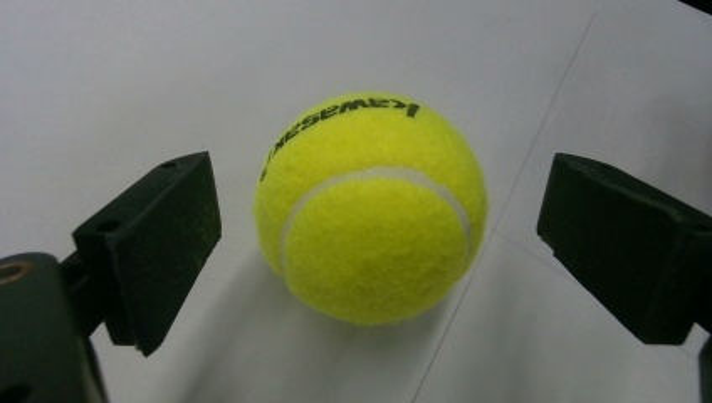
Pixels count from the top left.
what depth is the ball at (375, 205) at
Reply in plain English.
In camera coordinates, the ball at (375, 205) has a depth of 3.1in.
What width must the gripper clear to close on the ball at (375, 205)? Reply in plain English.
A gripper closing on the ball at (375, 205) needs an opening of about 2.3in.
